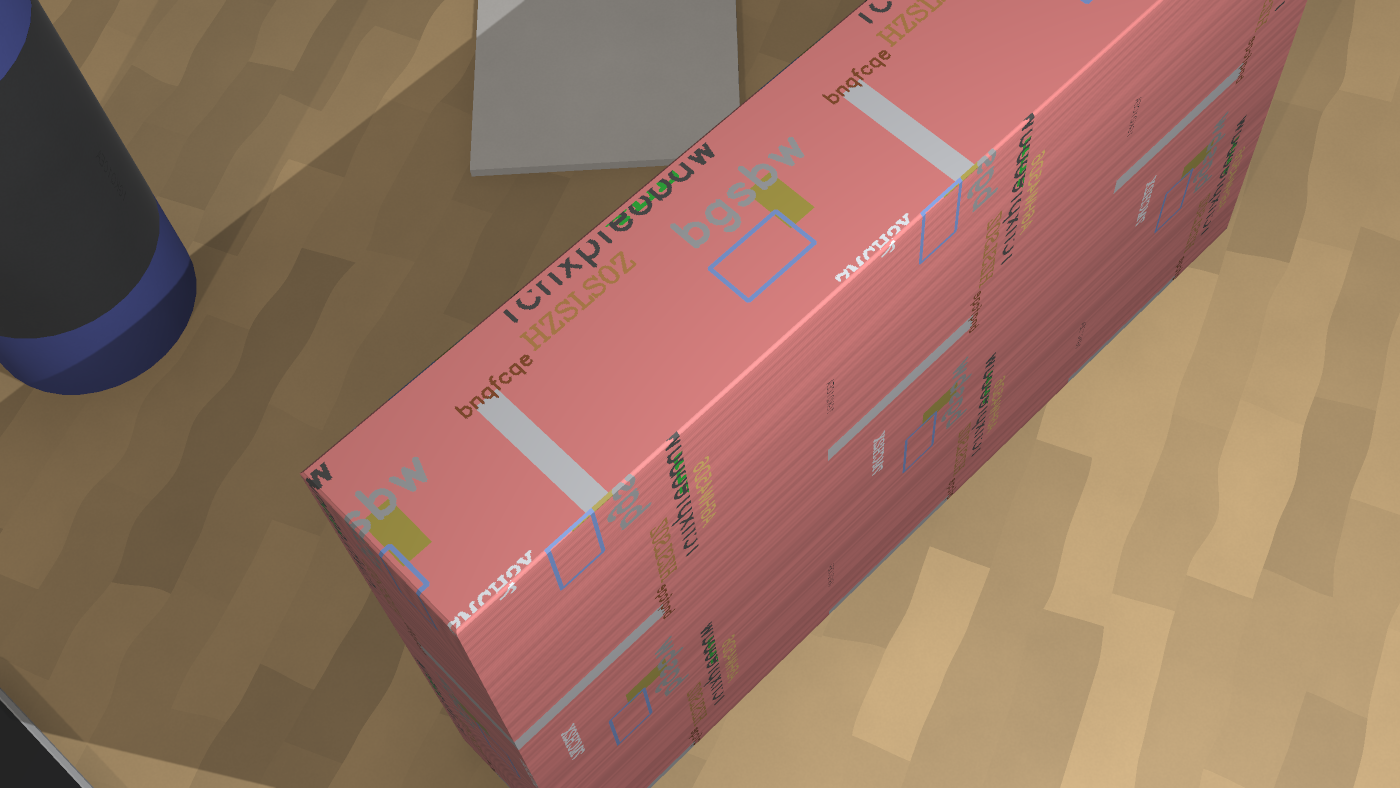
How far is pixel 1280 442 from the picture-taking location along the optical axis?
1.920 ft

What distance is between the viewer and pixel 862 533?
0.535m

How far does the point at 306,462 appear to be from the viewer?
60.6 centimetres

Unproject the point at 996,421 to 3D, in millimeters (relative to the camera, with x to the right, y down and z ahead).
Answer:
(94, 9, 565)

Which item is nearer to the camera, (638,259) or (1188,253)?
(638,259)

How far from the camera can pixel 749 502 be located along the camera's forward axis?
17.47 inches

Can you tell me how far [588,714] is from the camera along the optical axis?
45.8cm

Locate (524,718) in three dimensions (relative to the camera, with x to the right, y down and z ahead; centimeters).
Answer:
(-4.2, 7.8, 42.5)

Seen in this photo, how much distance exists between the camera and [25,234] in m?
0.544

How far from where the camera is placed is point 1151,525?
575 mm

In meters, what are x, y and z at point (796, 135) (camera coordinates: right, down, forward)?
(0.023, -0.061, 0.417)

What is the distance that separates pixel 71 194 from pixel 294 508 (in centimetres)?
12.6

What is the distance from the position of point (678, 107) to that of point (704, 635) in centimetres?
24.5

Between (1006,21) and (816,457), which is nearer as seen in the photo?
(1006,21)

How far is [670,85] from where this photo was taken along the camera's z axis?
2.185 ft

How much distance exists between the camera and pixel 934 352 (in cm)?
47.5

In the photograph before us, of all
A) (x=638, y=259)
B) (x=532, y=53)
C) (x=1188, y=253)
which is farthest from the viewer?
(x=532, y=53)

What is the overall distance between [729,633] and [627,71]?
0.256 metres

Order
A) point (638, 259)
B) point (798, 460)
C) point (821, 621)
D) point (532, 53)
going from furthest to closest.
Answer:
point (532, 53), point (821, 621), point (798, 460), point (638, 259)

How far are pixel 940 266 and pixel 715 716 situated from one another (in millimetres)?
179

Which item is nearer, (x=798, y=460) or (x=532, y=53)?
(x=798, y=460)

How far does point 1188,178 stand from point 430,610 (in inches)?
11.53

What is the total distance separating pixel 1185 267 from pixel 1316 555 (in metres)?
0.111
